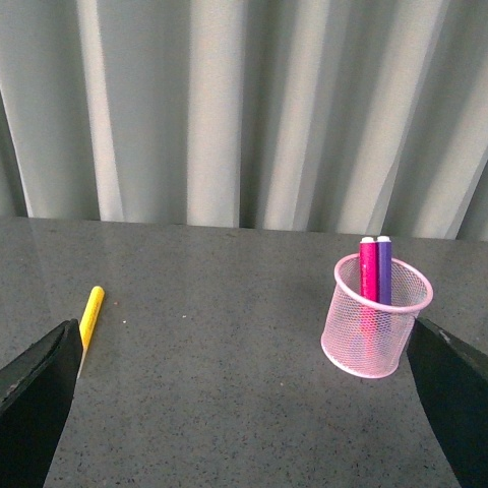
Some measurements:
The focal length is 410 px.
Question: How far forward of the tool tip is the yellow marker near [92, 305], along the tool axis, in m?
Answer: Around 0.298 m.

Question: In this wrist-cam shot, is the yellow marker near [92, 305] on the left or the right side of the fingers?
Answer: Left.

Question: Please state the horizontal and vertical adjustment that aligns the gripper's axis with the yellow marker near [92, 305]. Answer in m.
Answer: Left: 0.137 m / down: 0.222 m.

